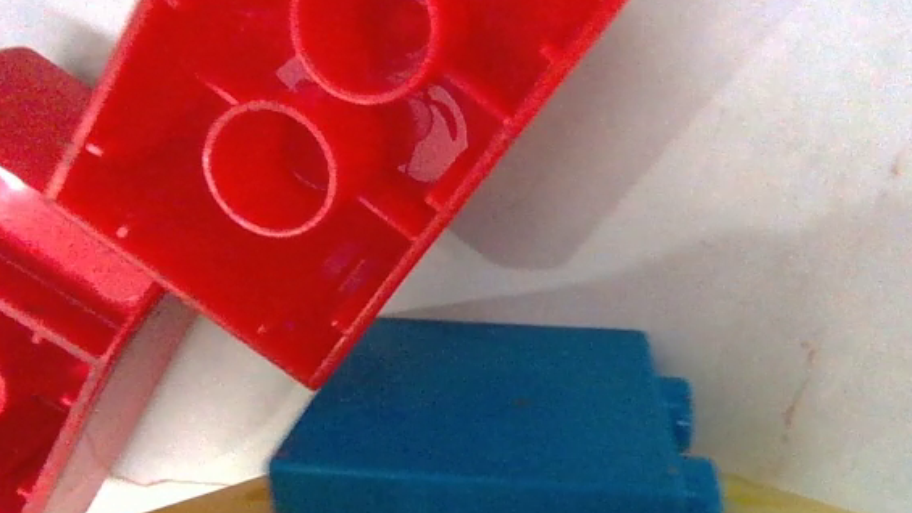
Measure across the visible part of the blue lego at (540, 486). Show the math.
Physical span ≈ 4.6 cm
Edges: (271, 486), (717, 486)
Span in the image = 717 − 271 = 446 px
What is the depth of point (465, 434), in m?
0.064
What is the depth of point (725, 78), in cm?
7.1
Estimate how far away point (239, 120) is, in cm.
5.6
